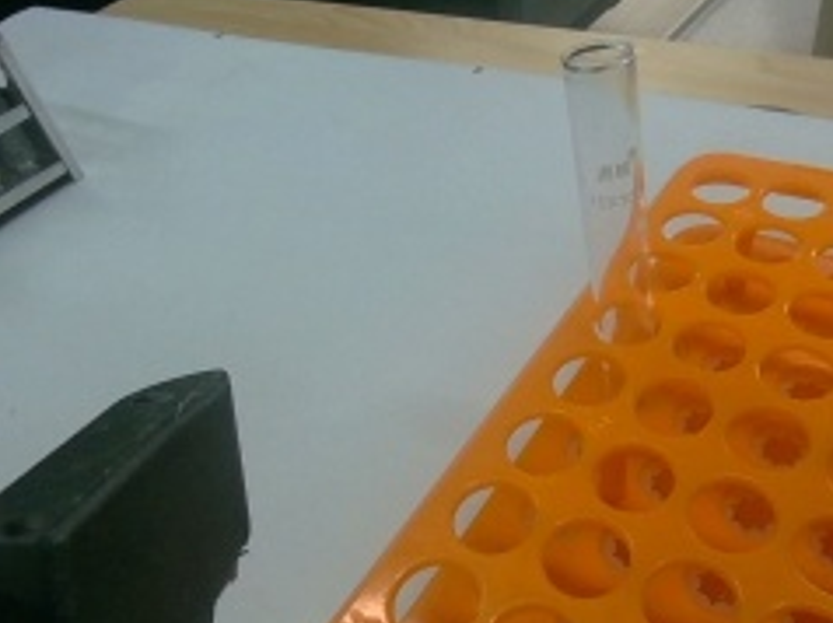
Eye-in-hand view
distance from camera to the test tube @ 600,64?
153 mm
How long is the test tube @ 600,64 at its longest point?
61 mm
Ignore everything else; how wide is the test tube @ 600,64?
14 mm
